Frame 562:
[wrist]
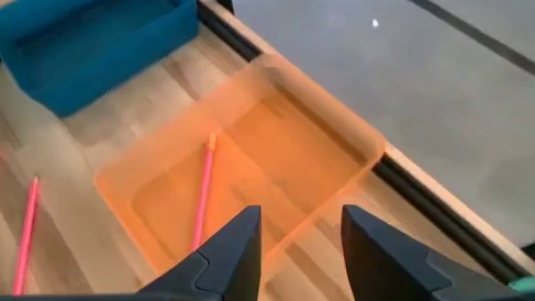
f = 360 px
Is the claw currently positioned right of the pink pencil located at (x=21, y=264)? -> yes
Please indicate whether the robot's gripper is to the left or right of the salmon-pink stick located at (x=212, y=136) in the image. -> right
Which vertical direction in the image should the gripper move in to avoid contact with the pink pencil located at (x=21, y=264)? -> up
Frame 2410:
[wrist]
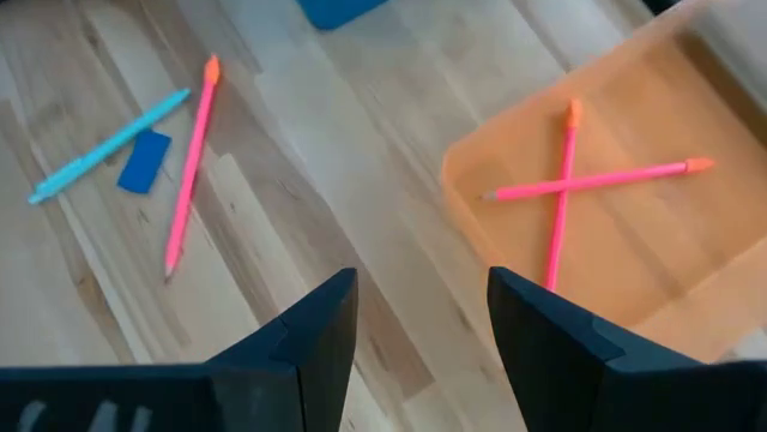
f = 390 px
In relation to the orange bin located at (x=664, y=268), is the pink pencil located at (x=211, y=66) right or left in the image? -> left
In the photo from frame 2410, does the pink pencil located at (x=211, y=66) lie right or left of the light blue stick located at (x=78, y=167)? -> right
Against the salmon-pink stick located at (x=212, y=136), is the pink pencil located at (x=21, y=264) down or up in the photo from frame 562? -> down
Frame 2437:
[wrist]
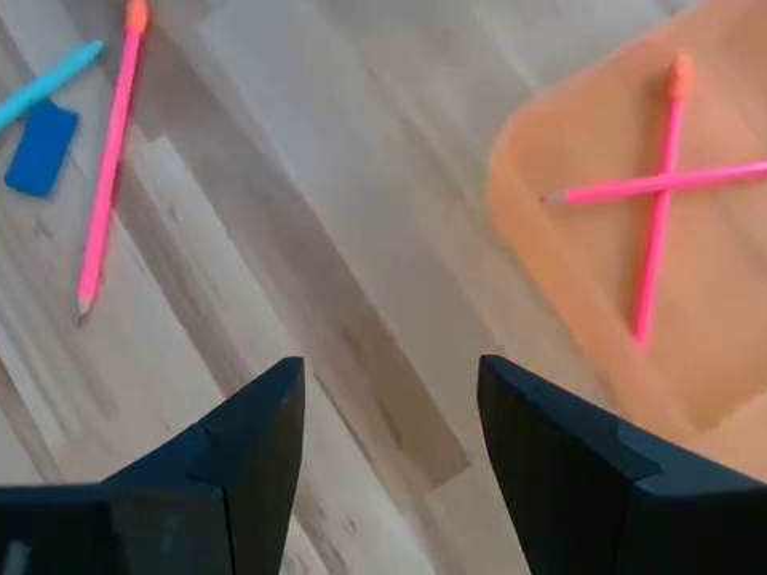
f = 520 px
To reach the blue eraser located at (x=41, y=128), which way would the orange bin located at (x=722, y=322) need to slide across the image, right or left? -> left
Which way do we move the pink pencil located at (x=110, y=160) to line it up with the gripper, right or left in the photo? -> right
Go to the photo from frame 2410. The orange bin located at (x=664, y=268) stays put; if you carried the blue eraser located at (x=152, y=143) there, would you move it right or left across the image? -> right
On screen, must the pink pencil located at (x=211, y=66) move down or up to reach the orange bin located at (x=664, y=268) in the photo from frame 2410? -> down
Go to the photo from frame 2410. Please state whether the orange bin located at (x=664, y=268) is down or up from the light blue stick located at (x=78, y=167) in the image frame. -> down
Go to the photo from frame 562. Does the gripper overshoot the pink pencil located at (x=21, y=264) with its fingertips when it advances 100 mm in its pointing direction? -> no
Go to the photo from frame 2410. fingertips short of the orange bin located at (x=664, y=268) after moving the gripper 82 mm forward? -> yes
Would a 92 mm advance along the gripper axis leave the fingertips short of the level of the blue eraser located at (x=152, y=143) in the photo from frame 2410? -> yes
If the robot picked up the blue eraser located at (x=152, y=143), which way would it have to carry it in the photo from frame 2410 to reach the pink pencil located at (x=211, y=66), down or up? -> up
